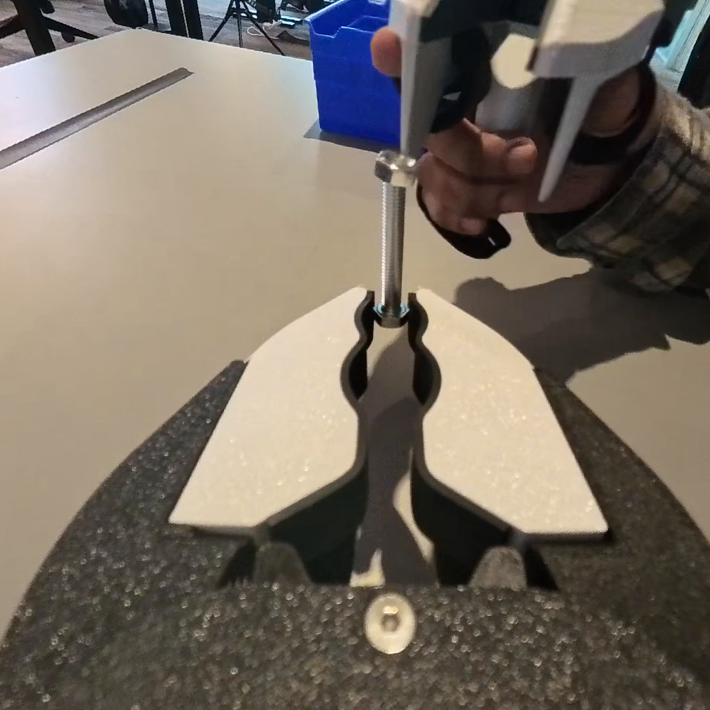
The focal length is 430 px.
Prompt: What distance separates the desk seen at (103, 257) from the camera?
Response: 30.5 cm

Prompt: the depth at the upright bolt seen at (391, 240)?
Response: 10.9 cm

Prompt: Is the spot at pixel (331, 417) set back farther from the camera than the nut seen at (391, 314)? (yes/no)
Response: no

